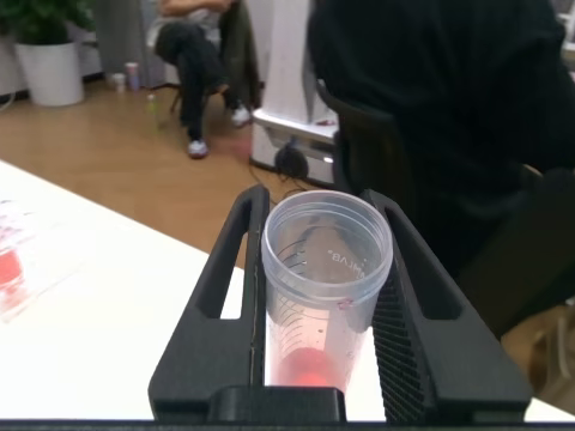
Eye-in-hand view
Query: Nearer to camera: the point at <80, 223>, or the point at <203, 207>?
Result: The point at <80, 223>
Query: Which is nearer in depth, the point at <459, 133> or the point at <267, 138>?
Result: The point at <459, 133>
Query: How far from the camera would you say the point at <90, 220> is in centimetres?
Result: Around 46.9 centimeters
Query: Checking: how far is the point at <175, 24> from my camera right now in centimetres?
Result: Around 206.4 centimeters
Query: Estimate the real-world distance between the point at <175, 24> and the point at <459, 133>. Answer in centimetres.
Result: Around 187.9 centimeters
Query: Depth estimate for the point at <374, 101>, please. Answer in centimetres.
Result: Around 70.4 centimeters
Query: Distance, the point at <374, 101> to the point at <90, 220> in centimetres?
Result: Around 50.8 centimeters
